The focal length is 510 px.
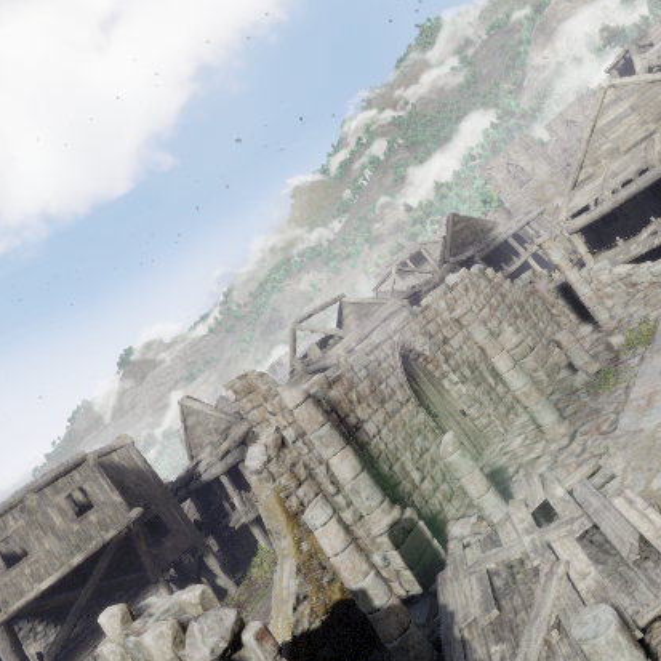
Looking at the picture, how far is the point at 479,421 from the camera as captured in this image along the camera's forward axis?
16008 millimetres

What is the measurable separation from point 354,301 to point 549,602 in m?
30.0

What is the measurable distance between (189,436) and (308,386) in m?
20.4

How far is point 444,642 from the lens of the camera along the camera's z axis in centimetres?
902

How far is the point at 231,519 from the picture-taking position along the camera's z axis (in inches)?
991

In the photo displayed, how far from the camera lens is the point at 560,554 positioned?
28.2 ft

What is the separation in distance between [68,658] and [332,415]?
14.8 metres

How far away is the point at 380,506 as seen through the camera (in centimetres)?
1185

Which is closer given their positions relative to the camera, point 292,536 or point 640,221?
point 292,536

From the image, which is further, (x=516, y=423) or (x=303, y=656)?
(x=516, y=423)

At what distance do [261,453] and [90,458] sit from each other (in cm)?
1187

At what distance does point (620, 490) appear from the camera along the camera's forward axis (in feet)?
29.1

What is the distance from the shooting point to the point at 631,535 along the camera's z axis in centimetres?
778

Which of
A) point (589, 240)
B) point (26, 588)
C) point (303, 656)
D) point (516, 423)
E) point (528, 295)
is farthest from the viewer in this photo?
point (589, 240)

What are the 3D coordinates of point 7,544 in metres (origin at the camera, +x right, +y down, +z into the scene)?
(-15.24, 9.92, 25.68)

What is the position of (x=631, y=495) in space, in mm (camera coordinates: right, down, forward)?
(4650, 2486, 8281)

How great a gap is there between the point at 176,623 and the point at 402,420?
9479 mm

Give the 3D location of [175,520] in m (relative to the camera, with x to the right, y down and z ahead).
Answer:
(-6.67, 8.03, 23.29)

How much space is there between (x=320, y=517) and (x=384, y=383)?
6.10 meters

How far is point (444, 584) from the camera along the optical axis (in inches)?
416

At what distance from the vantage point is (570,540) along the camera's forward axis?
873cm

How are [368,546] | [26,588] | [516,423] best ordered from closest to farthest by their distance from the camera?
[368,546] < [516,423] < [26,588]

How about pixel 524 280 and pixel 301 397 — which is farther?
pixel 524 280
